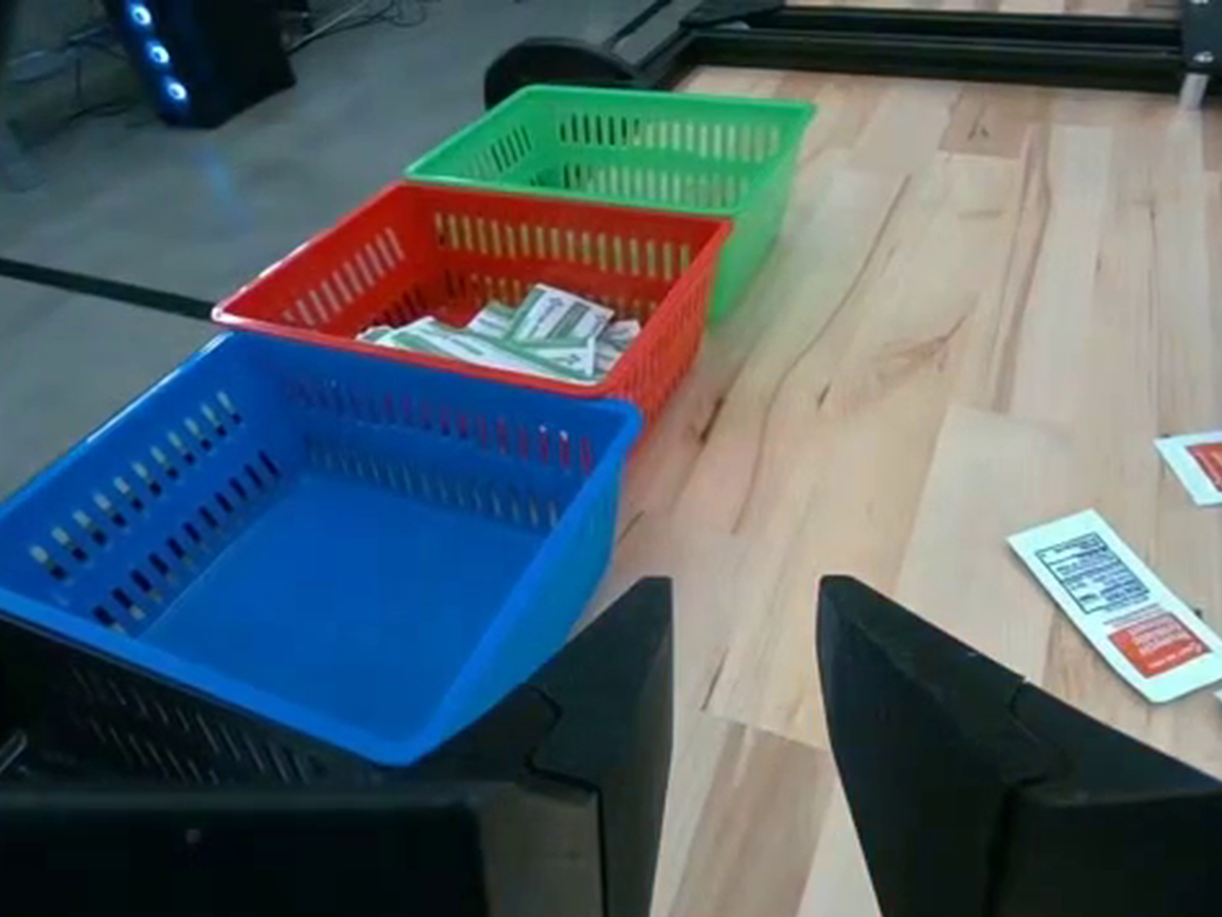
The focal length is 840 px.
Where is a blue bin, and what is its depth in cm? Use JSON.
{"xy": [319, 532], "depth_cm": 28.0}
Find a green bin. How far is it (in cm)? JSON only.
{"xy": [695, 154], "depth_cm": 40.6}
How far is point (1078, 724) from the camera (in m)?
0.067
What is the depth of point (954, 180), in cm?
43.3
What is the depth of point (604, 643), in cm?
8.4
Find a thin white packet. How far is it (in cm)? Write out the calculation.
Pixel: (1143, 625)
Edge pixels: (1040, 526), (1199, 685)
Span in the image = sqrt((1199 - 1040)^2 + (685 - 526)^2) = 225 px
Physical span ≈ 6.1 cm
Distance from the camera = focal length * physical span / span in the image = 840 * 6.1 / 225 = 22.8 cm
